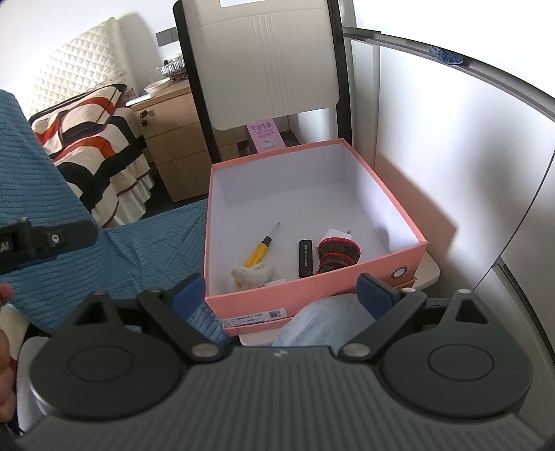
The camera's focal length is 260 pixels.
est. distance the point at (225,146) to the point at (447,265) (m): 1.036
farther target (the point at (170,219), the point at (491,184)): point at (170,219)
the point at (275,62) or the point at (283,366) farther away: point at (275,62)
dist the point at (283,366) to the point at (170,219) (m): 0.631
